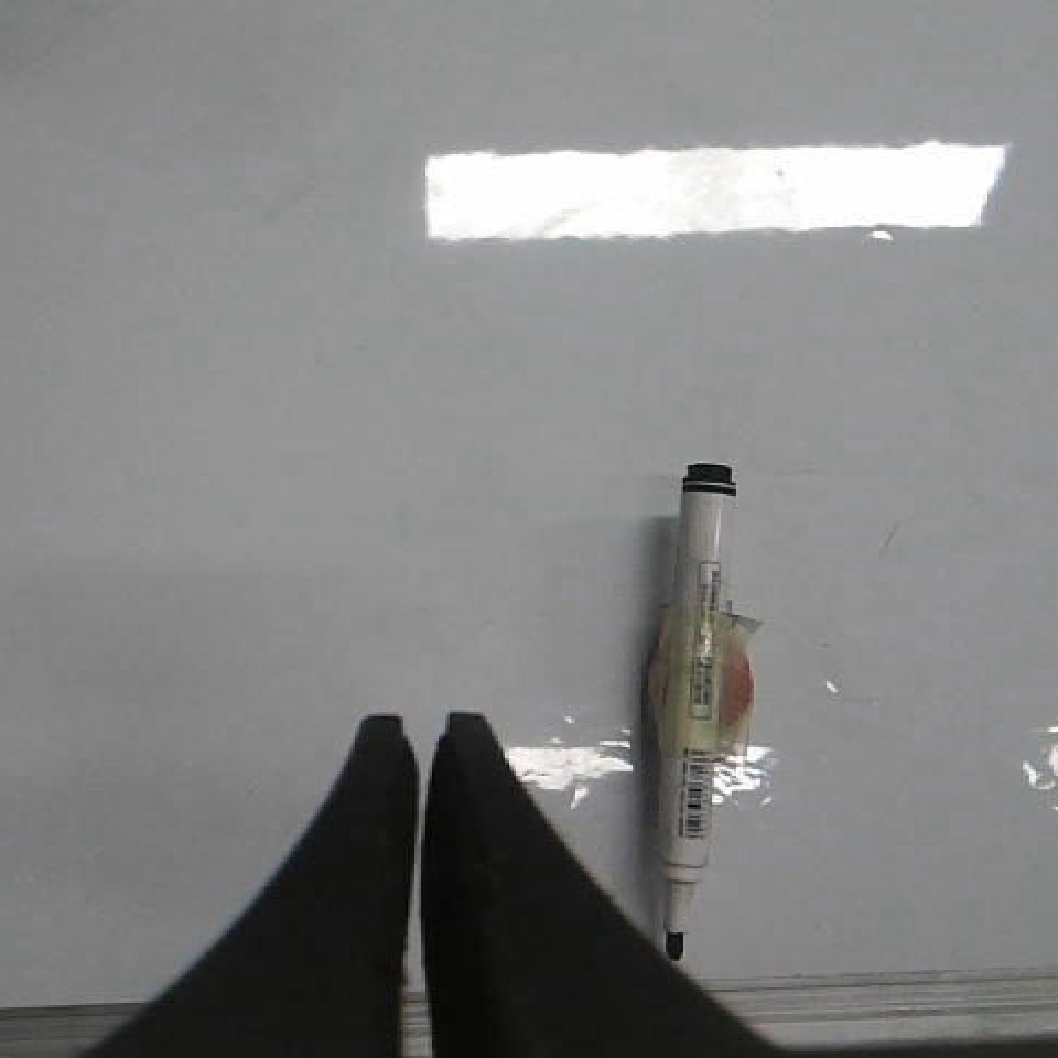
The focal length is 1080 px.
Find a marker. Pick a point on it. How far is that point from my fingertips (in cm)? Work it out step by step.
Where the fingertips would meet: at (418, 793), depth ≈ 11.6 cm
Marker: at (693, 651), depth ≈ 30.9 cm
Forward = object depth - fingertip depth = 30.9 - 11.6 = 19.3 cm
Right of the fingertips ≈ 7.7 cm
Down from the fingertips ≈ 1.4 cm
Total distance = sqrt(forward^2 + right^2 + down^2) = sqrt(19.3^2 + 7.7^2 + 1.4^2) = 20.8 cm
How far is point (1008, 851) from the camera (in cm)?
32.9
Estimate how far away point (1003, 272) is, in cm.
36.0
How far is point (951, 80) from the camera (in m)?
0.371
